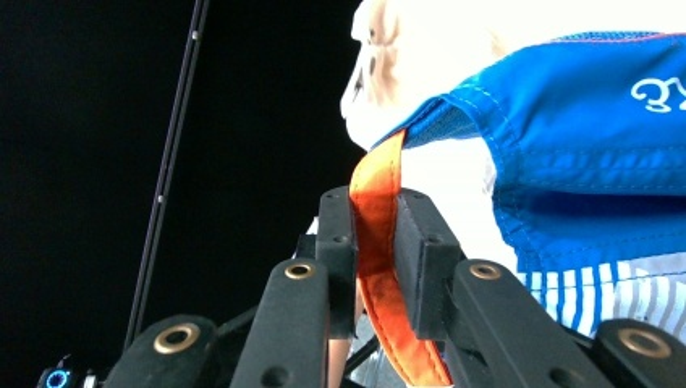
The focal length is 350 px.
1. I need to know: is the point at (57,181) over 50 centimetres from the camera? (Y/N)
Y
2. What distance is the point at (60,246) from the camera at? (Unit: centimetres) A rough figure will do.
108 centimetres
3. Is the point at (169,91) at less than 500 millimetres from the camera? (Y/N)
N
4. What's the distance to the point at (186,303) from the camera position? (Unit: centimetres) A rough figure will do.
125 centimetres
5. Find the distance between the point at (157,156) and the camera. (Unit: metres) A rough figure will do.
1.13 metres
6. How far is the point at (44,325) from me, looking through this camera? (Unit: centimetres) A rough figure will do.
110 centimetres
